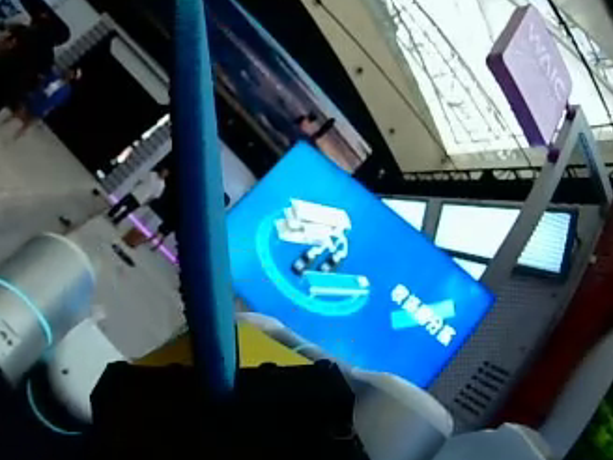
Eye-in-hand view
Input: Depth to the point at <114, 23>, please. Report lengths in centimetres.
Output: I'd estimate 636.2 centimetres.
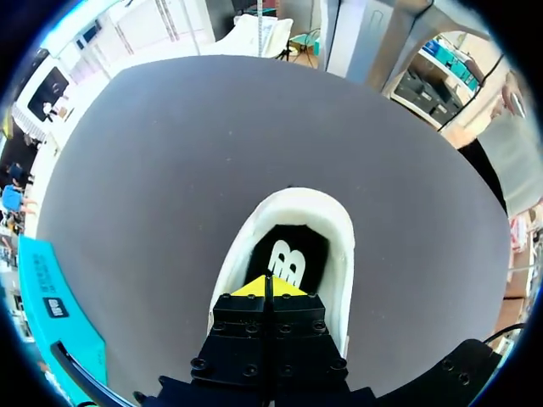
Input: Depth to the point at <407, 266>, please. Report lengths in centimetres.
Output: I'd estimate 17.1 centimetres.
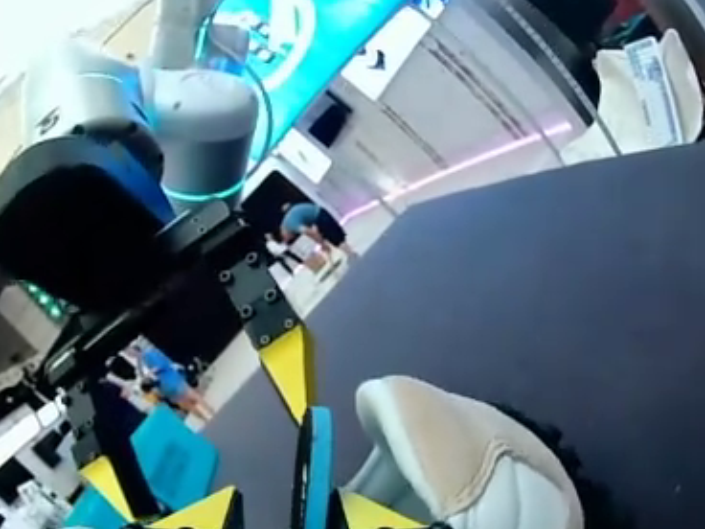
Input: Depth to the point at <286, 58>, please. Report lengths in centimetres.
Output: I'd estimate 132.0 centimetres.
